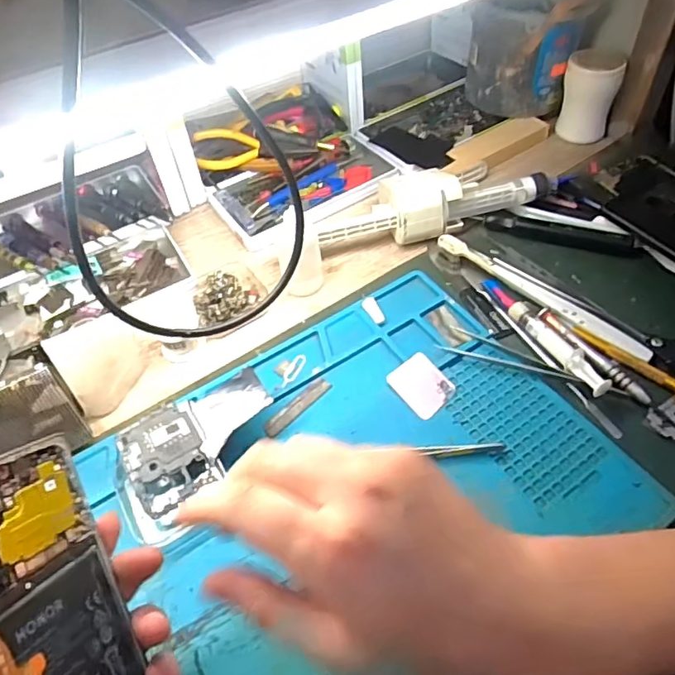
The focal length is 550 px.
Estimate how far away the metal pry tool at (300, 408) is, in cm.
39.7
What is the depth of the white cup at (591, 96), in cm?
58.4
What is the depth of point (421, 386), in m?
0.40
